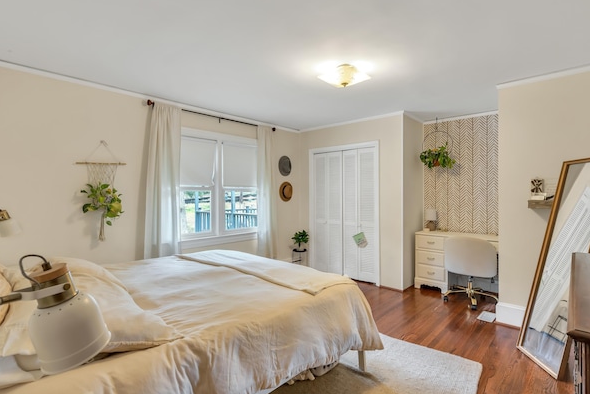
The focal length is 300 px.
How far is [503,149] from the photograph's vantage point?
9.89 feet

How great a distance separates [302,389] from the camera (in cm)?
210

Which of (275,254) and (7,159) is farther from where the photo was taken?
(275,254)

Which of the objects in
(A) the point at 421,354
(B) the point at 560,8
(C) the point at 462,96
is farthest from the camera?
(C) the point at 462,96

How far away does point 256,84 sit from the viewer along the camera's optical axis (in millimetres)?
3067

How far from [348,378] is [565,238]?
2.07m

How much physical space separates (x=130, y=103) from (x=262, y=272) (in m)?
2.41

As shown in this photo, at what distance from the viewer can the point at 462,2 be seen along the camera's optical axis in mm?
1711

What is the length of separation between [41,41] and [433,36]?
2842 millimetres

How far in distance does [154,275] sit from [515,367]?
2.91 m

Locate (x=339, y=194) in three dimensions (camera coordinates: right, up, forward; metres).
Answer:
(0.72, 0.04, 4.81)

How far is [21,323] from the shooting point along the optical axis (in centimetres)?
117

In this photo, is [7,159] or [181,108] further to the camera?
[181,108]

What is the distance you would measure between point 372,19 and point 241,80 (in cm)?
147

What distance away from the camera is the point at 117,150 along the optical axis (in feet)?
10.6

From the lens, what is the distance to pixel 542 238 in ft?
9.24

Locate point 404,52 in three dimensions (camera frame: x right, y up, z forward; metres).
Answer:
(0.87, 1.14, 2.34)

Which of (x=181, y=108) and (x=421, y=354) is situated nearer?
(x=421, y=354)

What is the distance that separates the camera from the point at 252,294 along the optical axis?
6.40 ft

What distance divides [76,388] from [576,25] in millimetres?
3299

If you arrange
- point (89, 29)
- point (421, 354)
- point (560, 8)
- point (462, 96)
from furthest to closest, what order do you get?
point (462, 96) → point (421, 354) → point (89, 29) → point (560, 8)

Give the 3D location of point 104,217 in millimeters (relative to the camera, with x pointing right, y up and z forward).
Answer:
(-1907, -204, 3076)

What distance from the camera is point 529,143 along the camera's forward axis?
9.37ft
